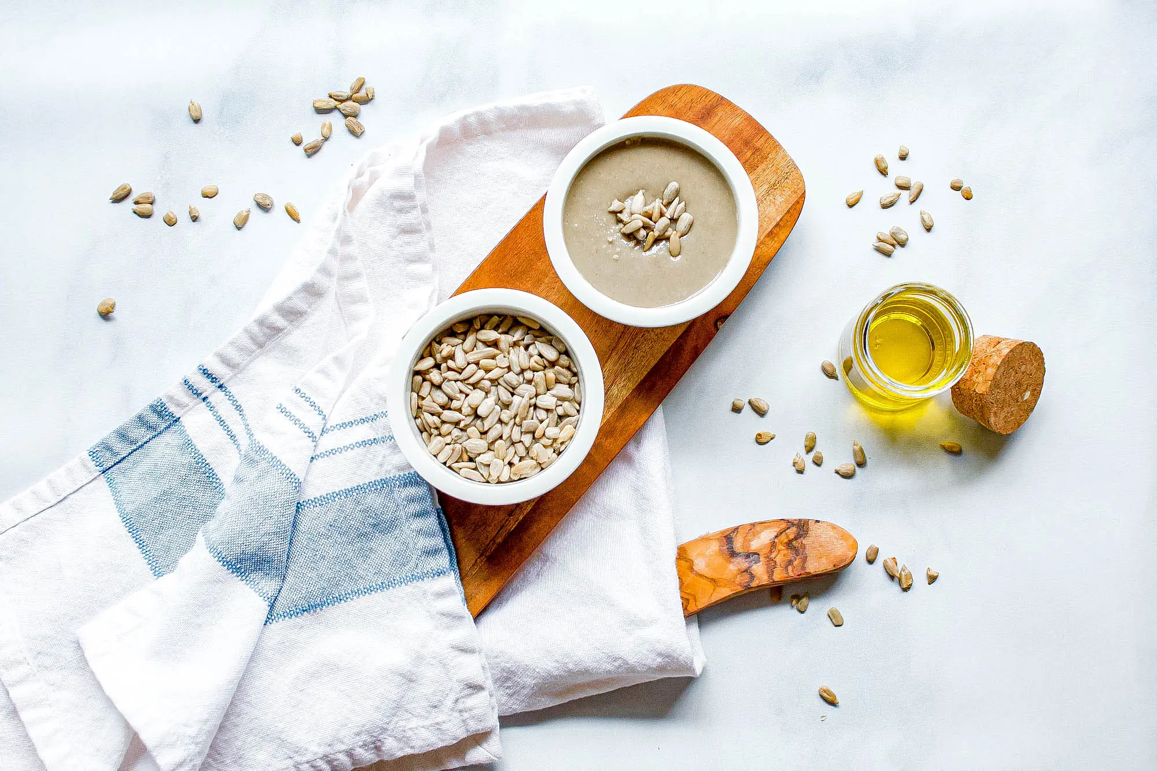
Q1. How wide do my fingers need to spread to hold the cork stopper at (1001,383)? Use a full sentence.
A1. Edge to edge, the cork stopper at (1001,383) spans 1.7 inches.

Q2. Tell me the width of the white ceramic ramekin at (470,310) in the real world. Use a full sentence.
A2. The white ceramic ramekin at (470,310) is roughly 3.4 inches across.

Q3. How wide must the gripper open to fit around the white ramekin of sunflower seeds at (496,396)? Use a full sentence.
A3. In reality, the white ramekin of sunflower seeds at (496,396) is 3.5 inches wide.

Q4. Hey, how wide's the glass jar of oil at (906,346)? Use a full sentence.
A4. The glass jar of oil at (906,346) is roughly 2.1 inches across.

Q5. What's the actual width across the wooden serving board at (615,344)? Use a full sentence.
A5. The true width of the wooden serving board at (615,344) is 3.9 inches.

